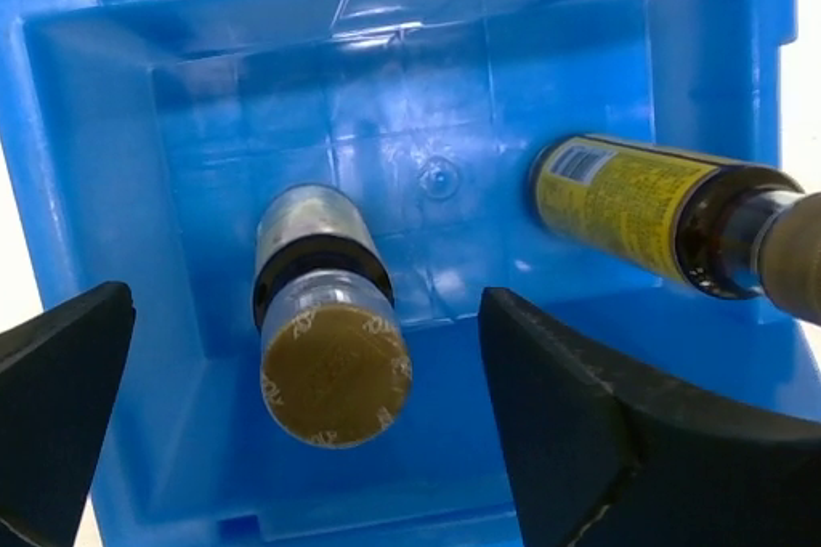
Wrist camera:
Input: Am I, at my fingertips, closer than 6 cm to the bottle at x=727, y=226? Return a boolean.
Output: False
